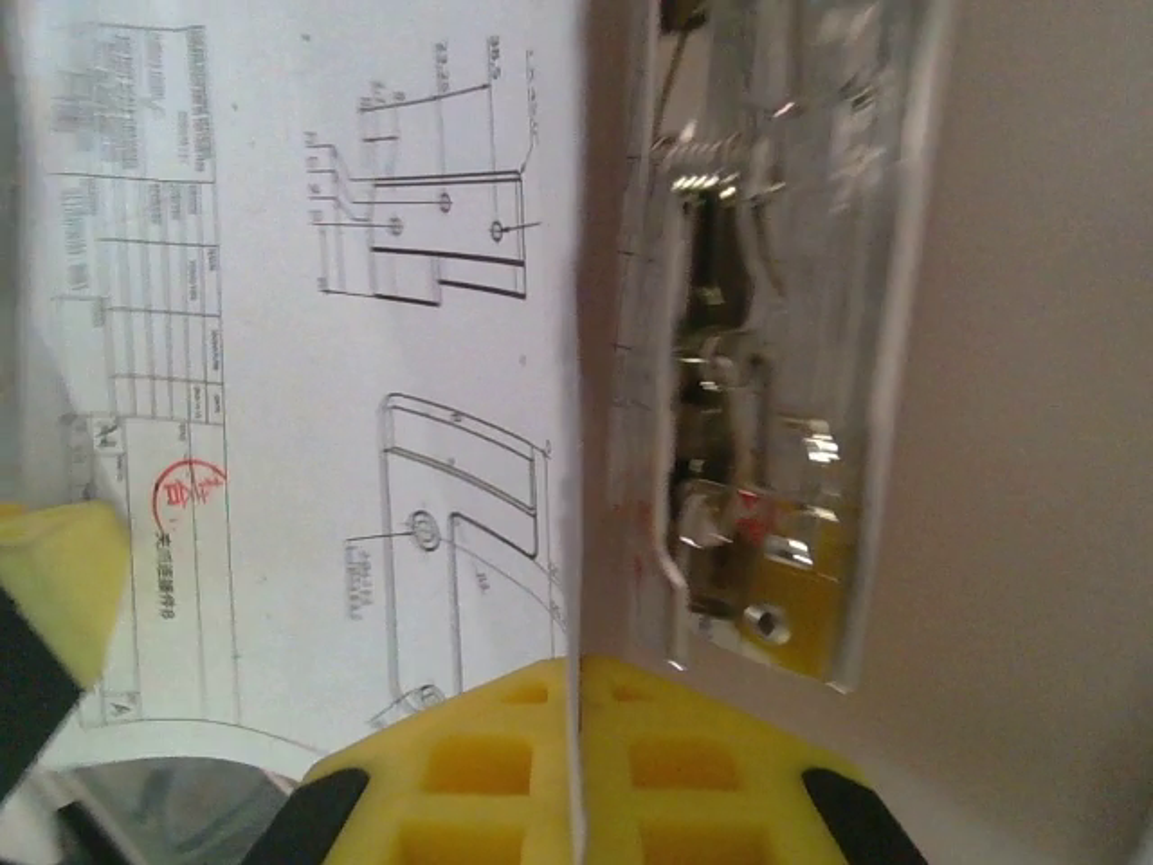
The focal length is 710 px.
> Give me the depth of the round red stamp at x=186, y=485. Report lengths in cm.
Somewhere near 16.1cm.
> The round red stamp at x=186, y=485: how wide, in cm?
It's about 1.0cm across.
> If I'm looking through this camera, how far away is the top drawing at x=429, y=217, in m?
0.122m, roughly.
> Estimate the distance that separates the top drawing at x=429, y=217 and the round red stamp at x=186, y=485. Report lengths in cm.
approx 9.1cm
